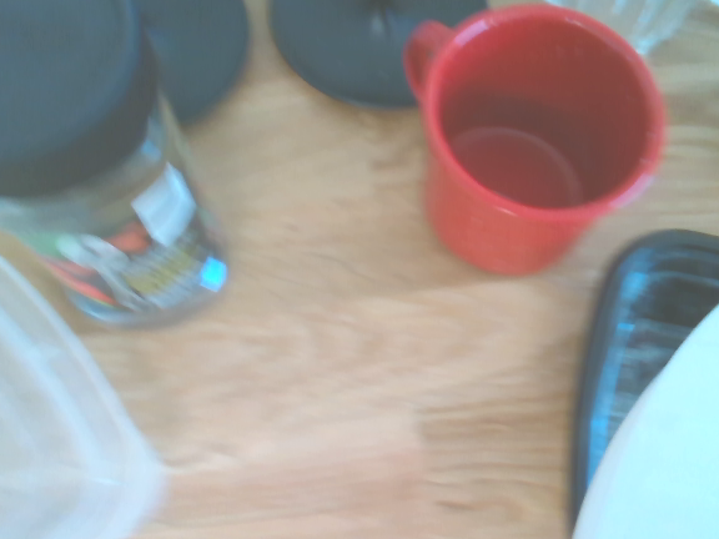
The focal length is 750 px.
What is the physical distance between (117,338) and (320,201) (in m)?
0.104

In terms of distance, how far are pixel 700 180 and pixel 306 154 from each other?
18.3 cm

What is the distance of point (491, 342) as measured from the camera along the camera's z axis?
0.322m

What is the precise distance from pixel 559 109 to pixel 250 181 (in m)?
0.139

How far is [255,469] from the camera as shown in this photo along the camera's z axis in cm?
30.4

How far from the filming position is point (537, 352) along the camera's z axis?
1.056 feet

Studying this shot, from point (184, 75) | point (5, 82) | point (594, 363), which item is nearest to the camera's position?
point (5, 82)

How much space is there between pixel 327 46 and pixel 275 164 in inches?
2.42

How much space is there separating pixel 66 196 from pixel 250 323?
13.6 centimetres

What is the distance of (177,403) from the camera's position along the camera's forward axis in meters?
0.311

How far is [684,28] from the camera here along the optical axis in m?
0.375

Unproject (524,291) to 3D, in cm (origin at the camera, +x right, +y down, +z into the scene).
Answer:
(7.3, 1.0, 33.0)

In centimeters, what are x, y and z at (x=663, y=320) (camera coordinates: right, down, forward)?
(12.8, 2.1, 31.9)

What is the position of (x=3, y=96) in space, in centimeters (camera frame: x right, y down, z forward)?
(-8.3, -4.1, 18.1)

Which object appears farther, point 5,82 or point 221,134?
point 221,134

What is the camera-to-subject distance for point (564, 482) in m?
0.305

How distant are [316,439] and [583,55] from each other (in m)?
0.185

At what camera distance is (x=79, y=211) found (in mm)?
204

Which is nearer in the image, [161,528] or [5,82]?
[5,82]

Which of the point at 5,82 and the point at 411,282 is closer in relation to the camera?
the point at 5,82

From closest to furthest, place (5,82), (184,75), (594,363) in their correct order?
(5,82) → (594,363) → (184,75)

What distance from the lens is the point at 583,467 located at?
25.7 cm

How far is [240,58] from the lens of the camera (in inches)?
13.92
